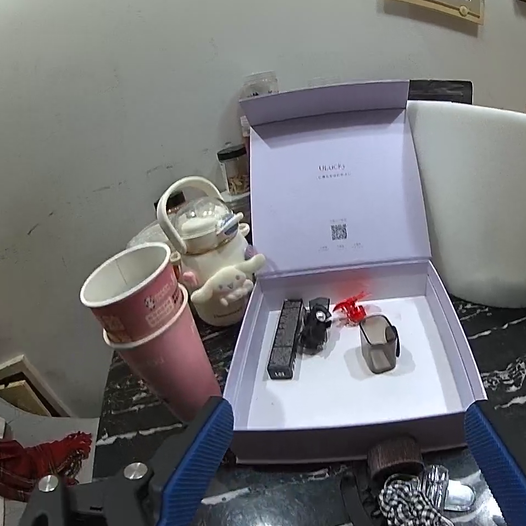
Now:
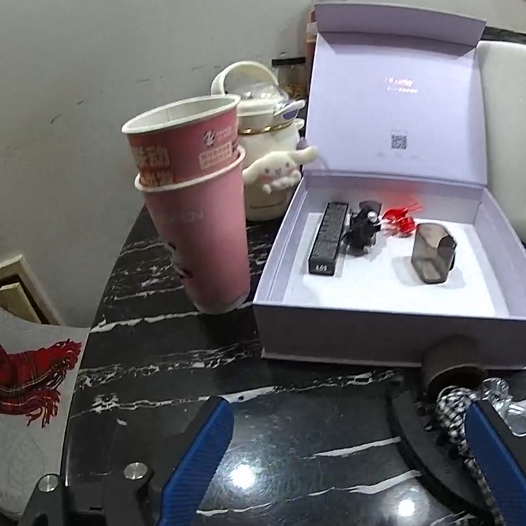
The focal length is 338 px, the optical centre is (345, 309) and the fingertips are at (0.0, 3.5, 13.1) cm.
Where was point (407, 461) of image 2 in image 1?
out of view
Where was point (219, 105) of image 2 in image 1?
[155, 265]
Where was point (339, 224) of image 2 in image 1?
[293, 326]
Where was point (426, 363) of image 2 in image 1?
[369, 460]
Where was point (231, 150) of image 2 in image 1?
[172, 303]
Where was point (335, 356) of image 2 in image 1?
[296, 458]
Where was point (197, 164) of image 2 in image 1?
[146, 324]
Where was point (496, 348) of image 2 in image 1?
[435, 435]
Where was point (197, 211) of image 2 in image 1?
[158, 358]
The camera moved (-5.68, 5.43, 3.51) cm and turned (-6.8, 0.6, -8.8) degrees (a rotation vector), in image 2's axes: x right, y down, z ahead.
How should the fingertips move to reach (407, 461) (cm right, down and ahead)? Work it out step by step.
Match in image 1: out of view, so can't triangulate
Depth by eye ~ 20.4 cm
Right of the camera ~ 4.0 cm
Down from the camera ~ 10.0 cm
From the fingertips = (right, down, depth) - fingertips = (4.0, 10.0, 20.4) - (0.0, 3.5, 13.1) = (4.0, 6.5, 7.3) cm
Would the fingertips close on that exact spot? no
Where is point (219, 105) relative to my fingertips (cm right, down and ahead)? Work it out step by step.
Match in image 1: (155, 265)
Lens distortion: too large to triangulate
Depth by eye ~ 21.2 cm
Right of the camera ~ -9.7 cm
Down from the camera ~ -15.7 cm
From the fingertips = (right, down, depth) - fingertips = (-9.7, -15.7, 21.2) - (0.0, 3.5, 13.1) = (-9.7, -19.2, 8.1) cm
Would the fingertips close on that exact spot? no
